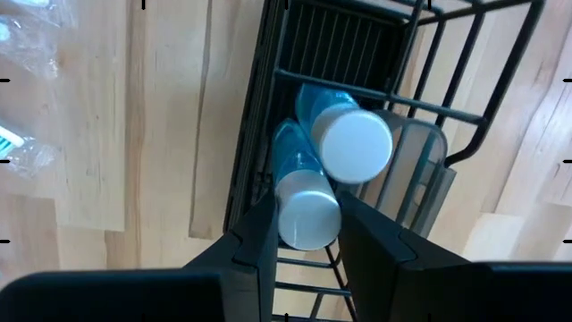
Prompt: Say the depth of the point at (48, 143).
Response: 17.7 centimeters

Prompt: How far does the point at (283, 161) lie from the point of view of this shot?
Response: 11.7 centimeters

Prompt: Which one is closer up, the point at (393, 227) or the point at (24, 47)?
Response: the point at (393, 227)

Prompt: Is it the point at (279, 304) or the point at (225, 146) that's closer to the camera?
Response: the point at (225, 146)

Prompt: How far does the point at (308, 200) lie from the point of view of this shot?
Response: 9.1 centimeters

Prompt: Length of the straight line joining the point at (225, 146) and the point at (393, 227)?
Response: 13.5 centimeters

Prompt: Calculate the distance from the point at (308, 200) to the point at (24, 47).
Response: 18.2 centimeters

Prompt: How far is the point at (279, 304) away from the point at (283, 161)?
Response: 17.0 centimeters

